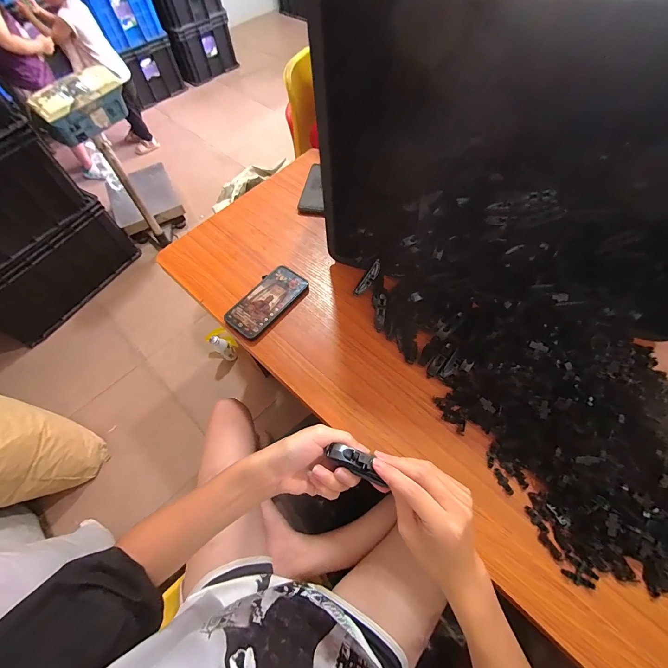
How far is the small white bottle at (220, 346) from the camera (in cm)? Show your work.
Edge pixels: (211, 335), (235, 359)
Physical size parallel to the image plane ≈ 12.7 cm
Size in pixels = √((235 - 211)² + (359 - 335)²) = 34 px
Focal length ≈ 320 px
Depth = focal length × physical size / size in pixels = 320 × 12.7 / 34 = 119.5 cm
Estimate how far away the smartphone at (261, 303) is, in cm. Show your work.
Edge pixels: (235, 332), (297, 274)
Physical size parallel to the image plane ≈ 16.2 cm
Size in pixels = √((297 - 235)² + (332 - 274)²) = 85 px
Depth = focal length × physical size / size in pixels = 320 × 16.2 / 85 = 61.0 cm
